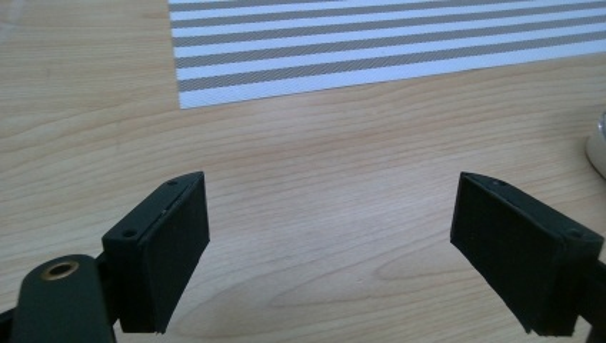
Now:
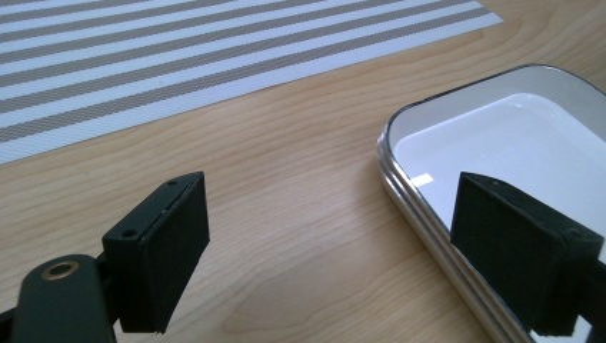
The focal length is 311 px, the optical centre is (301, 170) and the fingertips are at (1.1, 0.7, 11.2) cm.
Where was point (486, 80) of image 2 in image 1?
out of view
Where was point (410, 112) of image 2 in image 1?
out of view
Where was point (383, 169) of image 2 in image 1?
[599, 150]
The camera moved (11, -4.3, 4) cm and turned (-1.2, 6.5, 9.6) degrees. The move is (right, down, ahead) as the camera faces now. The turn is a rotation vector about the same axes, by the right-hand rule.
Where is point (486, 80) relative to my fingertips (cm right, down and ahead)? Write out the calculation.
In image 1: out of view, so can't triangulate
Estimated depth: about 19.1 cm
Right of the camera: about 11.5 cm
Down from the camera: about -5.6 cm
Offset = (right, down, depth) - fingertips = (11.5, -5.6, 19.1) - (1.1, 0.7, 11.2) = (10.4, -6.3, 7.9) cm
If I closed now, would that point be between the fingertips? no
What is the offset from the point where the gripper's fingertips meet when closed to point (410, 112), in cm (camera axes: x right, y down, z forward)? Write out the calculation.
In image 1: out of view, so can't triangulate
Estimated depth: about 17.6 cm
Right of the camera = (x - centre x) * depth / focal length = (410 - 301) * 17.6 / 311 = 6.2 cm
Down from the camera = (y - centre y) * depth / focal length = (112 - 170) * 17.6 / 311 = -3.3 cm
Offset = (right, down, depth) - fingertips = (6.2, -3.3, 17.6) - (1.1, 0.7, 11.2) = (5.1, -4.0, 6.4) cm
If I closed now, would that point be between the fingertips? no
